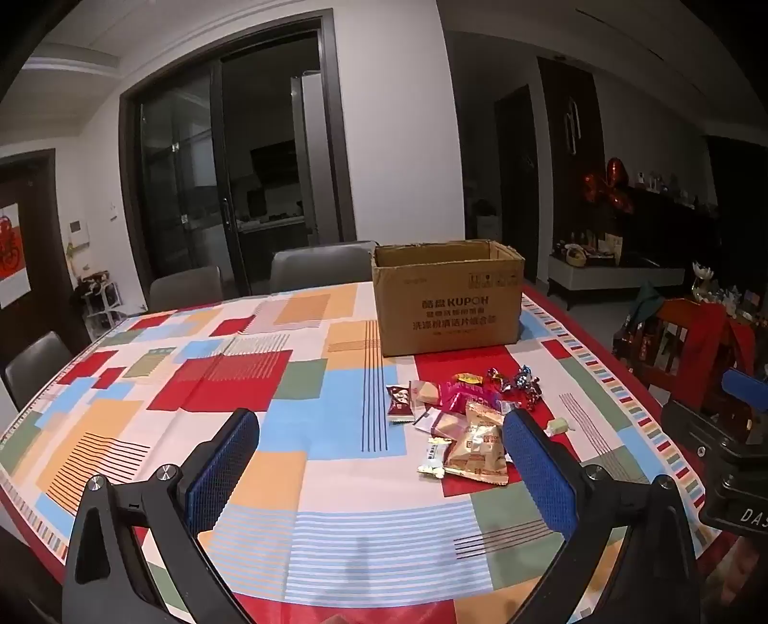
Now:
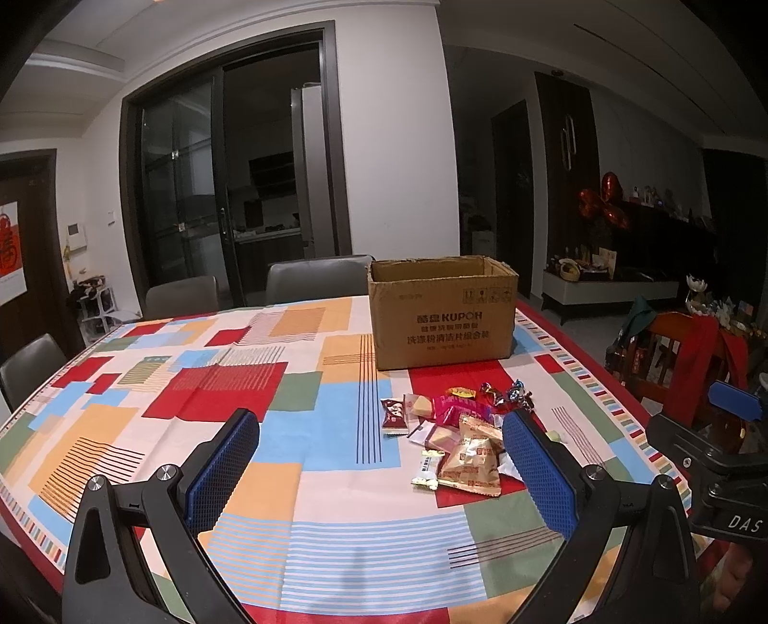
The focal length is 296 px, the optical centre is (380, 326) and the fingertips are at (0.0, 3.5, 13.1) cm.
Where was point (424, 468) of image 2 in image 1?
[430, 456]
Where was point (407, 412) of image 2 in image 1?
[413, 399]
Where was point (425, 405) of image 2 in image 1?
[431, 391]
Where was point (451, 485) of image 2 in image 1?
[457, 473]
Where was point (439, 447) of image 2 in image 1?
[445, 434]
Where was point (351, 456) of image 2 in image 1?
[356, 444]
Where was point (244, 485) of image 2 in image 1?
[248, 475]
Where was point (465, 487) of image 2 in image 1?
[472, 476]
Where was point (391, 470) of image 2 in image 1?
[397, 458]
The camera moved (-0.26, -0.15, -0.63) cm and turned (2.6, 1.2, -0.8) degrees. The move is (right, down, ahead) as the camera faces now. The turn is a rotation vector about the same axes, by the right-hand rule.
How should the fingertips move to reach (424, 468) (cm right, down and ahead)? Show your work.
Match in image 1: (430, 456)
Lens distortion: small
Corrected for the turn = (430, 456) rotated by (-2.6, -1.2, 0.8) degrees = (423, 473)
Disparity in y = 473 - 468 = 5 px, too small to triangulate
Estimated depth: about 28.1 cm
Right of the camera: about 4.6 cm
Down from the camera: about 14.8 cm
Offset = (right, down, depth) - fingertips = (4.6, 14.8, 28.1) - (0.0, 3.5, 13.1) = (4.6, 11.3, 15.0) cm
Between the fingers? no
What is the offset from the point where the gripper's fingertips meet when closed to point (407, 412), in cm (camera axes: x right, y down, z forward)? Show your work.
Match in image 1: (413, 399)
Lens distortion: small
Corrected for the turn = (413, 399) rotated by (-2.6, -1.2, 0.8) degrees = (406, 414)
Disparity in y = 414 - 412 = 2 px, too small to triangulate
Estimated depth: about 36.8 cm
Right of the camera: about 3.5 cm
Down from the camera: about 11.1 cm
Offset = (right, down, depth) - fingertips = (3.5, 11.1, 36.8) - (0.0, 3.5, 13.1) = (3.5, 7.6, 23.7) cm
Between the fingers? no
